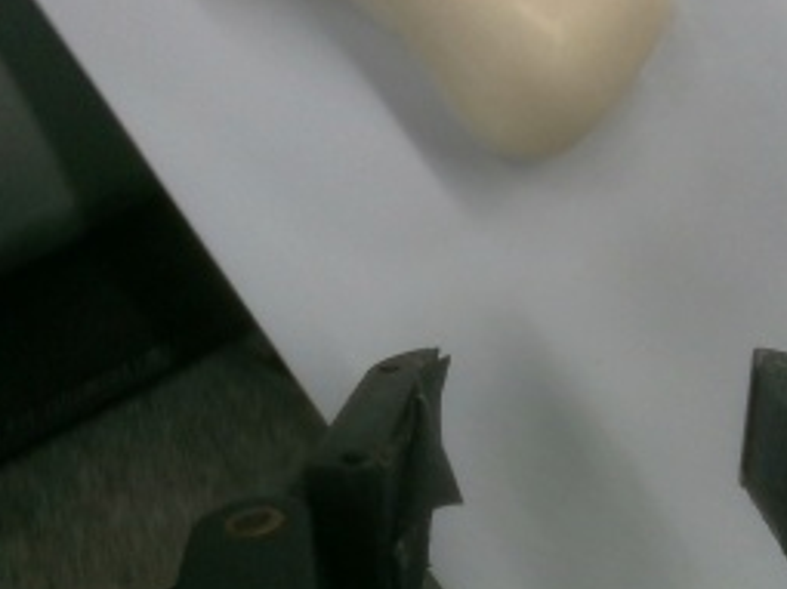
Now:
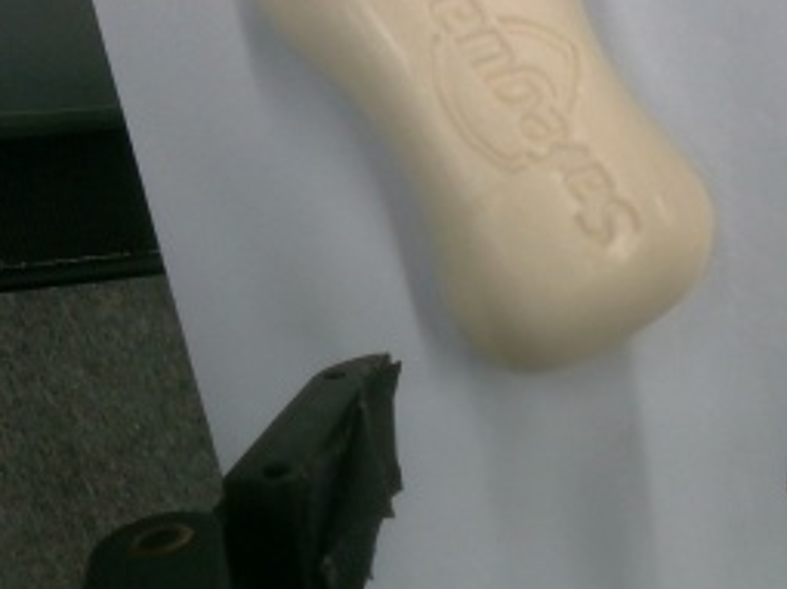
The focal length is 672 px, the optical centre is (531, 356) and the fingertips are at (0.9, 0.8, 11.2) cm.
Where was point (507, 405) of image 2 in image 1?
[519, 217]
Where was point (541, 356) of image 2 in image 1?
[540, 136]
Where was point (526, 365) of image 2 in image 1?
[525, 157]
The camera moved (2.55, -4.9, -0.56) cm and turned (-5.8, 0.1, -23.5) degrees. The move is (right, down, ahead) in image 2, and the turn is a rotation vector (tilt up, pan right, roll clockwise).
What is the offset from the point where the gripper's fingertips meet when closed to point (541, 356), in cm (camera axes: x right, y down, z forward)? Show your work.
In image 1: (540, 136)
Lens distortion: small
With the camera's turn undone = (540, 136) rotated by (5.8, -0.1, 23.5) degrees = (644, 83)
Shift in y = 83 - 356 = -273 px
Pixels from centre = 83 - 356 = -273 px
Depth = (focal length · move down - pixels from centre · move ahead) / shift = (672 · (-4.9) - (-273) · (-0.56)) / (-273) = (-3292.8 - 152.88) / (-273) = -3445.68 / (-273) = 12.6 cm
Right of the camera = (x - centre x) · depth / focal length = (541 - 531) · 12.6 / 672 = 0.2 cm
Down from the camera = (y - centre y) · depth / focal length = (356 - 356) · 12.6 / 672 = 0.0 cm
From the fingertips = (right, down, depth) - fingertips = (0.2, 0.0, 12.6) - (0.9, 0.8, 11.2) = (-0.7, -0.8, 1.4) cm
Between the fingers? no
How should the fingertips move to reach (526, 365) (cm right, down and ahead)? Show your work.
In image 1: (525, 157)
Lens distortion: small
With the camera's turn undone = (525, 157) rotated by (5.8, -0.1, 23.5) degrees = (620, 97)
Shift in y = 97 - 365 = -268 px
Pixels from centre = 97 - 356 = -259 px
Depth = (focal length · move down - pixels from centre · move ahead) / shift = (672 · (-4.9) - (-259) · (-0.56)) / (-268) = (-3292.8 - 145.04) / (-268) = -3437.84 / (-268) = 12.8 cm
Right of the camera = (x - centre x) · depth / focal length = (526 - 531) · 12.8 / 672 = -0.1 cm
Down from the camera = (y - centre y) · depth / focal length = (365 - 356) · 12.8 / 672 = 0.2 cm
From the fingertips = (right, down, depth) - fingertips = (-0.1, 0.2, 12.8) - (0.9, 0.8, 11.2) = (-1.0, -0.6, 1.6) cm
Between the fingers? no
